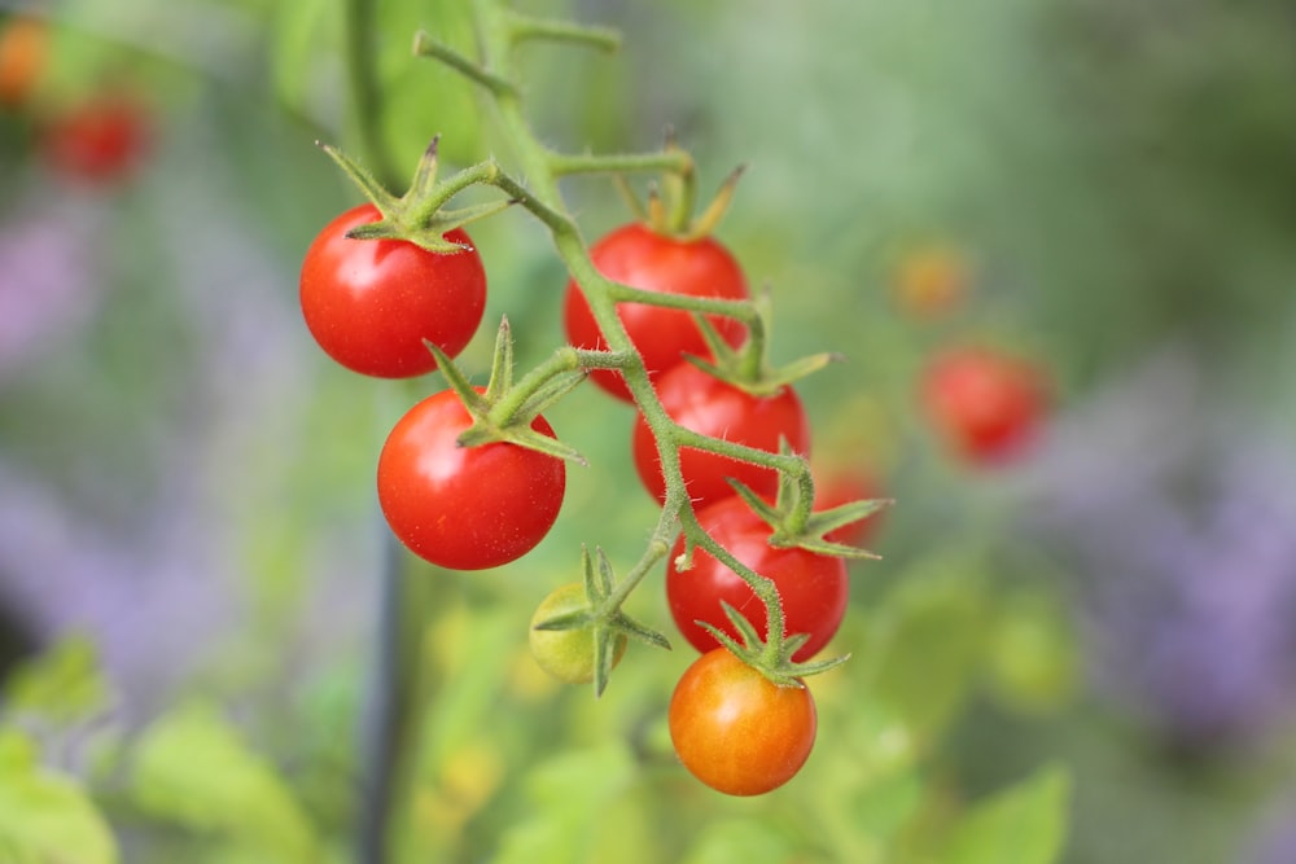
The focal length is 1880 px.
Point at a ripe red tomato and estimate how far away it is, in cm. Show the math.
Location: (662, 276)
Opposite edges: (570, 342), (732, 258)
Apparent span = sqrt((732 - 570)**2 + (342 - 258)**2) = 182 px
Physical span ~ 2.7 cm
Depth = focal length * physical span / apparent span = 1880 * 2.7 / 182 = 27.9 cm
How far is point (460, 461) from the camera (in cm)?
23.4
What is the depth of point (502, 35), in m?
0.273
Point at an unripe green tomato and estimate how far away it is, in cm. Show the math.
Location: (567, 643)
Opposite edges: (554, 591), (579, 683)
Apparent span = sqrt((579 - 554)**2 + (683 - 591)**2) = 95 px
Physical span ~ 1.2 cm
Depth = focal length * physical span / apparent span = 1880 * 1.2 / 95 = 23.7 cm
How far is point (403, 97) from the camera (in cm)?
28.9
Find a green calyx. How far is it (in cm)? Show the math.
Location: (417, 202)
Opposite edges: (320, 147), (511, 204)
Apparent span = sqrt((511 - 320)**2 + (204 - 147)**2) = 199 px
Physical span ~ 2.6 cm
Depth = focal length * physical span / apparent span = 1880 * 2.6 / 199 = 24.6 cm
